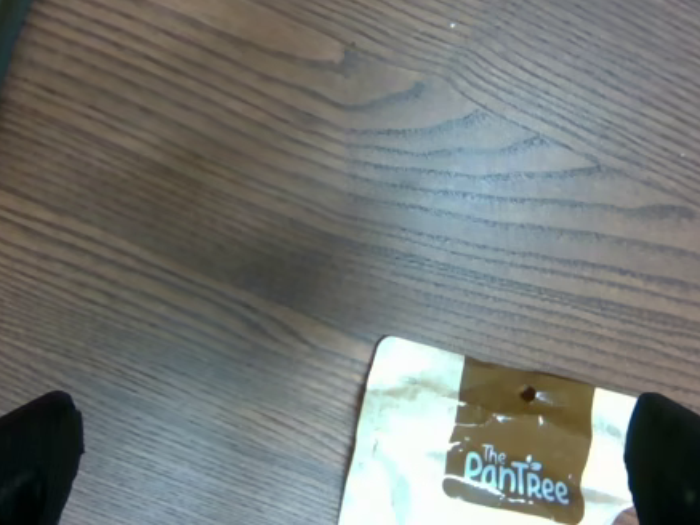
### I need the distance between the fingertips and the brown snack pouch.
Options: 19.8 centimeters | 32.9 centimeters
19.8 centimeters

